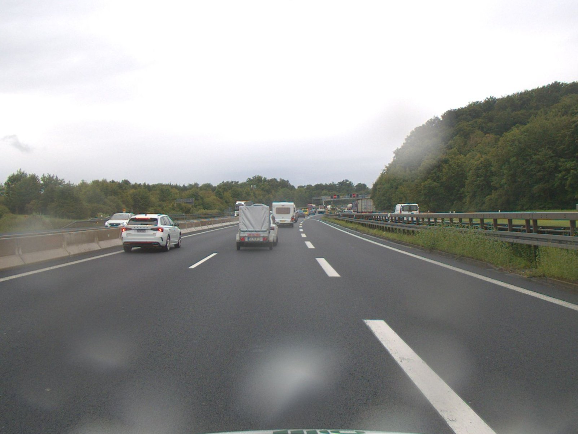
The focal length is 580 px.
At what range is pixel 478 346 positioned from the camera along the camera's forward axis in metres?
6.82

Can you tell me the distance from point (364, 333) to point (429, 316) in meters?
1.71

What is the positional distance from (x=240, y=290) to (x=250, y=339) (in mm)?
4577

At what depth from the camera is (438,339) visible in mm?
7200

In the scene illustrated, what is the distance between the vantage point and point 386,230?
3775cm

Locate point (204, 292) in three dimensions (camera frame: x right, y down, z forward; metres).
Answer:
(-1.66, 1.40, 11.48)

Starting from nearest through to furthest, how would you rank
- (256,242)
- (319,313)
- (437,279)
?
1. (319,313)
2. (437,279)
3. (256,242)

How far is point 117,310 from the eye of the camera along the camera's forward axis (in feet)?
30.4

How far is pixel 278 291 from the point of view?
11569 mm

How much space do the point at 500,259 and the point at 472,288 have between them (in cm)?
547

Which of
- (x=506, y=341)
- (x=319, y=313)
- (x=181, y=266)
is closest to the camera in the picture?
(x=506, y=341)

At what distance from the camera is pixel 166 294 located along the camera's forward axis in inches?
441

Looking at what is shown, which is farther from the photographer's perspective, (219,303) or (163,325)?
(219,303)

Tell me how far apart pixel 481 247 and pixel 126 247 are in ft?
42.5

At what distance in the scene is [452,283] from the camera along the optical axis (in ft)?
43.2

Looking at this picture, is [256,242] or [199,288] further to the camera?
[256,242]

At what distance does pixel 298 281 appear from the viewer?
13.4 meters

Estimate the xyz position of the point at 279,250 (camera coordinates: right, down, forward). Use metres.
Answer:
(-0.40, 1.33, 24.13)

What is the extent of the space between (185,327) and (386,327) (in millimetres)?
2727

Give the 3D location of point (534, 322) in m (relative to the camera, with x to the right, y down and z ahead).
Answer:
(3.50, 1.43, 8.31)

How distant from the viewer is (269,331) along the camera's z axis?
7705 millimetres

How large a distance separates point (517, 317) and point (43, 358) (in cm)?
658

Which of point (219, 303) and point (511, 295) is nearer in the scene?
point (219, 303)
